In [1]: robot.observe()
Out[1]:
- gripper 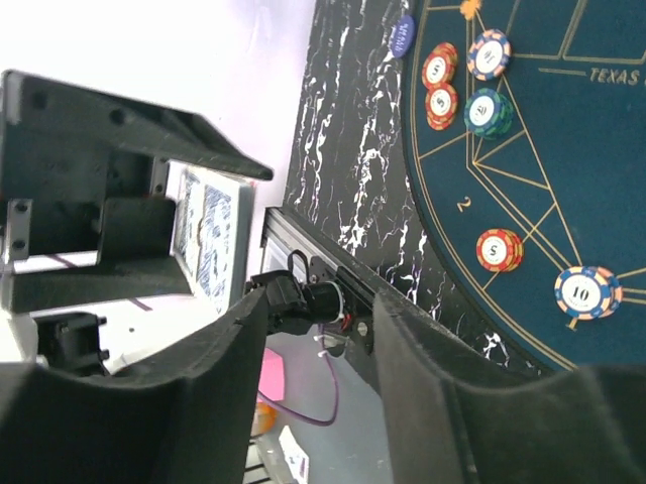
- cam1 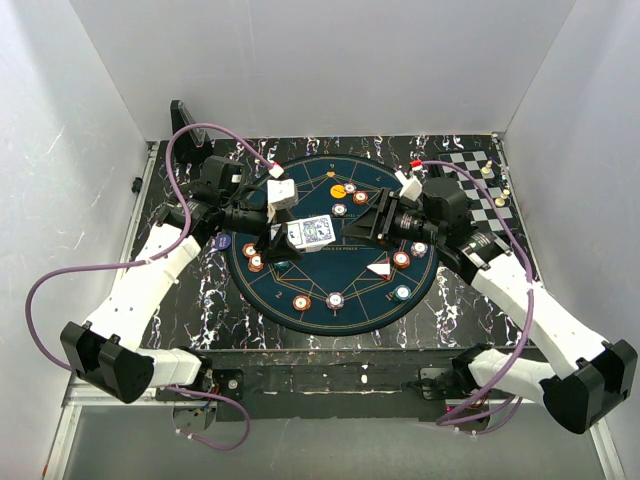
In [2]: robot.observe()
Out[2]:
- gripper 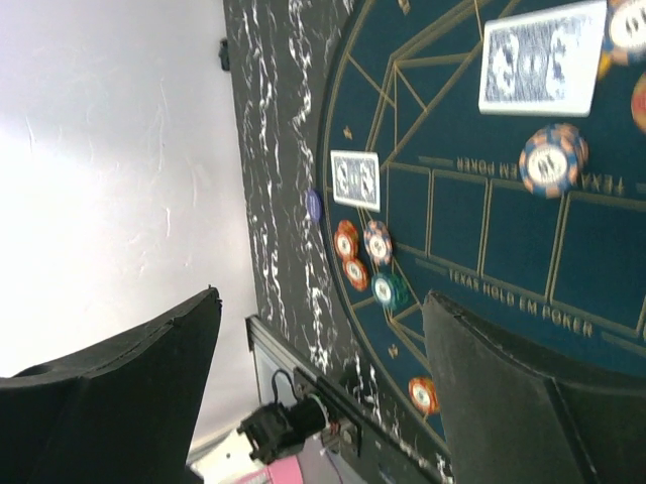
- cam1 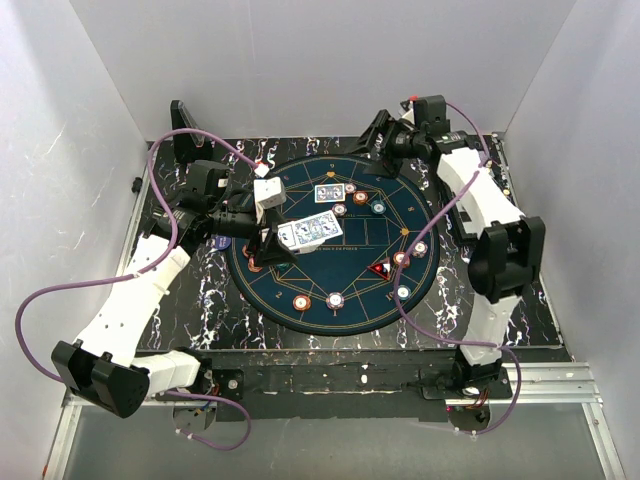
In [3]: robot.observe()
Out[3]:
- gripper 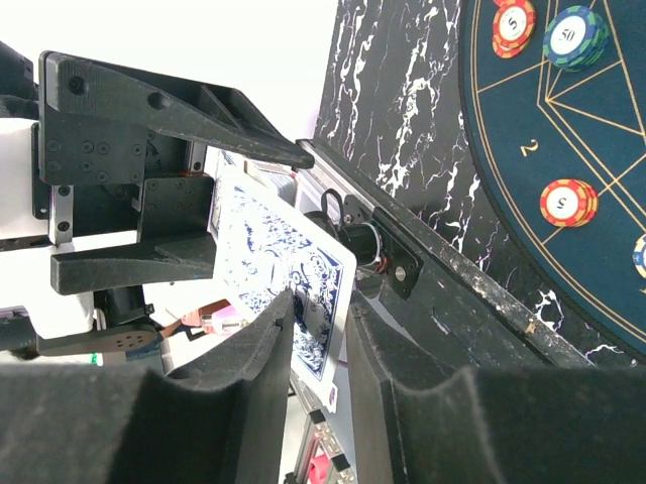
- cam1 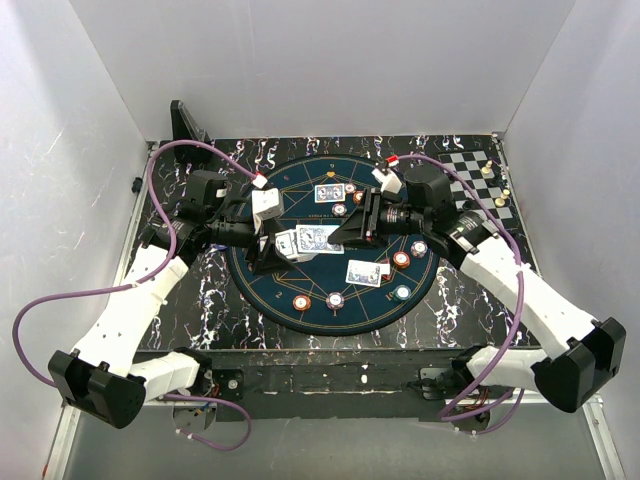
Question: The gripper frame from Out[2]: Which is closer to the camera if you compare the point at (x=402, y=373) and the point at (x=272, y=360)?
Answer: point at (x=402, y=373)

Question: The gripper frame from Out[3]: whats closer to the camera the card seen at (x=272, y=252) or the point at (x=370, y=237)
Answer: card seen at (x=272, y=252)

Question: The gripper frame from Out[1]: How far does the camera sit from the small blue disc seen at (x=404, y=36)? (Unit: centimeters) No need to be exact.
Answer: 47

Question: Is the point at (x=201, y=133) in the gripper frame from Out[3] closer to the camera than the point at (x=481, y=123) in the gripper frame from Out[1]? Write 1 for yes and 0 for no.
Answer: 1

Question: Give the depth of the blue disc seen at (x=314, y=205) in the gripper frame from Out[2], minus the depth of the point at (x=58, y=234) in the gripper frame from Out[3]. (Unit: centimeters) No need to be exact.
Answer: 36

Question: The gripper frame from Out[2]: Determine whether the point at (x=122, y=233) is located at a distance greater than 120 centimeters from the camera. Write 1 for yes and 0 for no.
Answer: 0

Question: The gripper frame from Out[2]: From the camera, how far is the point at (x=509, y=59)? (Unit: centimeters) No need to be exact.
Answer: 29

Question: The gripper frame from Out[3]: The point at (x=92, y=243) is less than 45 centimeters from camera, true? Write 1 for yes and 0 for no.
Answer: 1

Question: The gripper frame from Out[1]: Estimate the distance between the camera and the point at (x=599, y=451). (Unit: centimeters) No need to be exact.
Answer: 3

